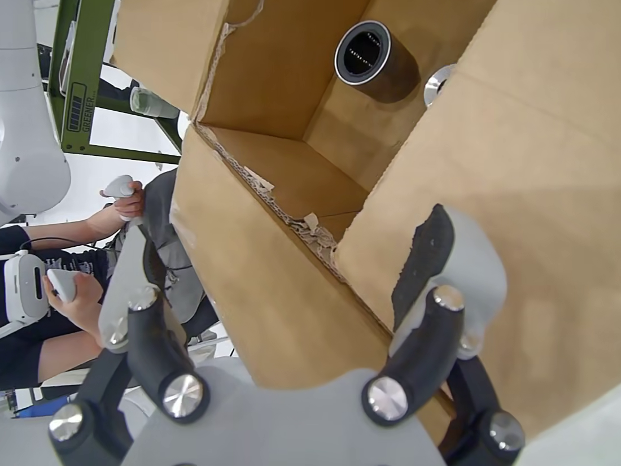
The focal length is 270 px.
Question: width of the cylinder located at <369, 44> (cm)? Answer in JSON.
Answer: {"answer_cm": 5.0}

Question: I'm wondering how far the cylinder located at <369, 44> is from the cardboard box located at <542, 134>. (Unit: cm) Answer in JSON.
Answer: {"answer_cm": 18.5}

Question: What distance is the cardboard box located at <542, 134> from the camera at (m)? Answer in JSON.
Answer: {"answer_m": 0.082}

